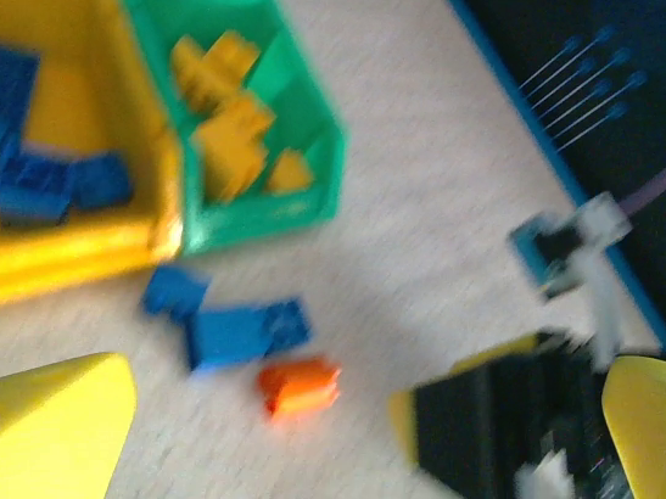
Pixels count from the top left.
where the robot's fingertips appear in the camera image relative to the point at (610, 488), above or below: Above.
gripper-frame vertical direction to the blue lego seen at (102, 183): Down.
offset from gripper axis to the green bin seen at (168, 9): 14 cm to the left / 5 cm up.
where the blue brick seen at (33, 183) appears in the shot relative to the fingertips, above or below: Above.
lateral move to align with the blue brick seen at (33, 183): 17 cm to the left.
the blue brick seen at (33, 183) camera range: 24 cm.
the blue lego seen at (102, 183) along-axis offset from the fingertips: 19 cm.
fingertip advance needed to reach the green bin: 29 cm.
